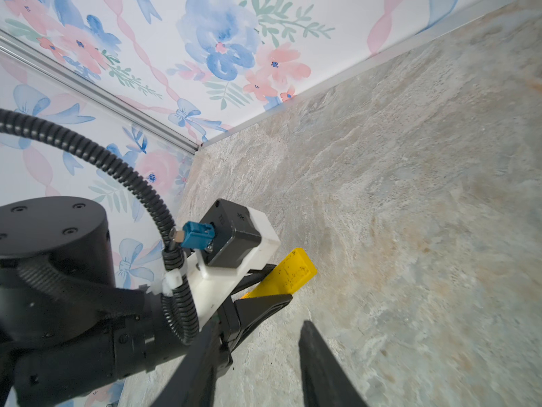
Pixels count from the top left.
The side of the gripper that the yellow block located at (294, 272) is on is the right.
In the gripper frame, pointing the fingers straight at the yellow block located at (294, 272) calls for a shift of 33 millimeters to the right and 75 millimeters down.
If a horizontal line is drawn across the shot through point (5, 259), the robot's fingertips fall below it.
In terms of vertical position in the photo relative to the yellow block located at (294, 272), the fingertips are further down.
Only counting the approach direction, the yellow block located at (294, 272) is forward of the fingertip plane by 117 millimeters.
